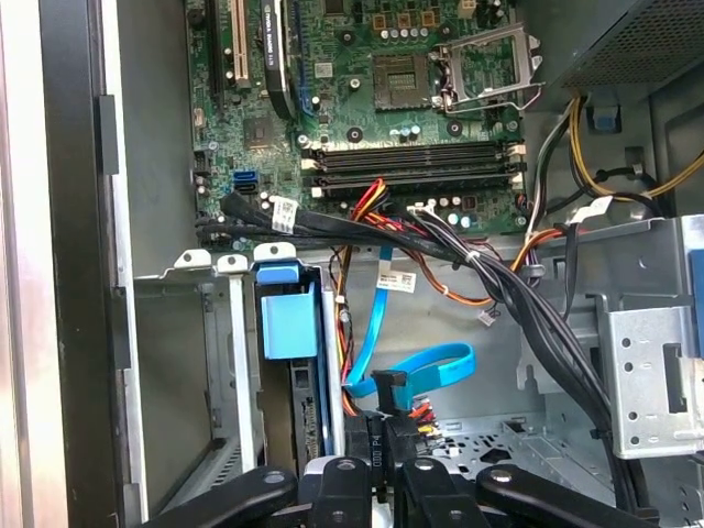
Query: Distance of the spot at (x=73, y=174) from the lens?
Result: approx. 16.4 centimetres
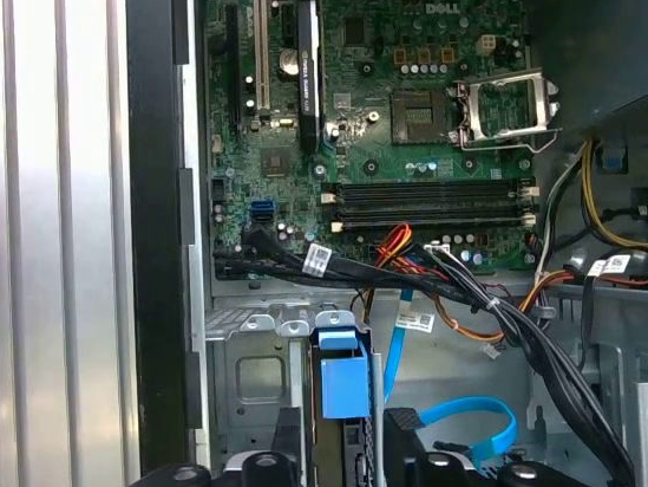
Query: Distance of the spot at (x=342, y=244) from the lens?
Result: approx. 34.8 centimetres
